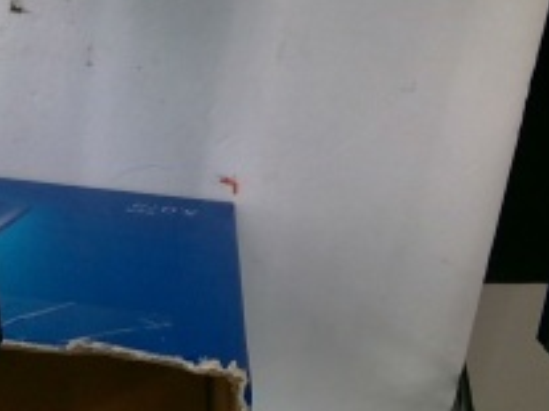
Input: What distance is the carton at x=54, y=247 from the camera at (cm)?
Output: 20.2
Input: In this picture, how far from the camera is the spot at pixel x=125, y=144 (cm)?
Output: 29.0
Input: Checking: how far is the spot at pixel x=163, y=6 from my camera right now (cm)?
Output: 27.5
Input: So how far away from us is the spot at pixel x=545, y=409 in this picture (cm)?
Output: 109.5
